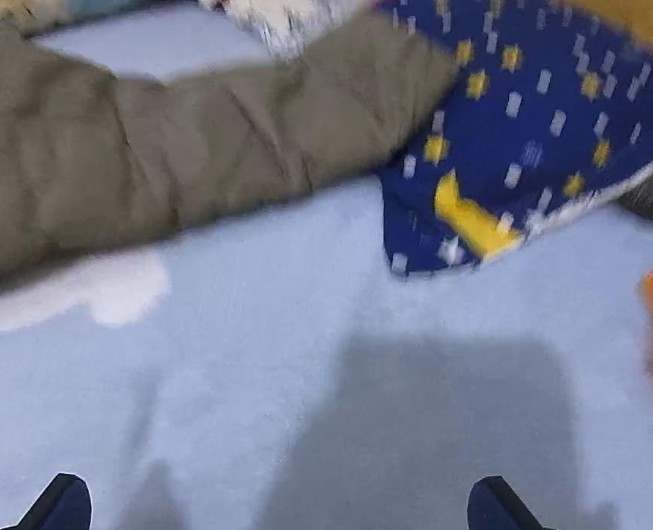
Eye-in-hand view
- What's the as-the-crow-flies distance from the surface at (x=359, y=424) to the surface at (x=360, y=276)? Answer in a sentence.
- That's roughly 0.073 m.
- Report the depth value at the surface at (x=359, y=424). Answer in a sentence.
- I'd say 0.148 m.
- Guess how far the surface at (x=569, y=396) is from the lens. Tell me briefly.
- Roughly 0.170 m.
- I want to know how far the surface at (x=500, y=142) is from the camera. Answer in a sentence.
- That's 0.243 m.
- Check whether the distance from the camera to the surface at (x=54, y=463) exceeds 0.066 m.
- yes
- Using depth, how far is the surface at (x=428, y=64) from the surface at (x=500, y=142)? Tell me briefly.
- About 0.070 m, straight-line.
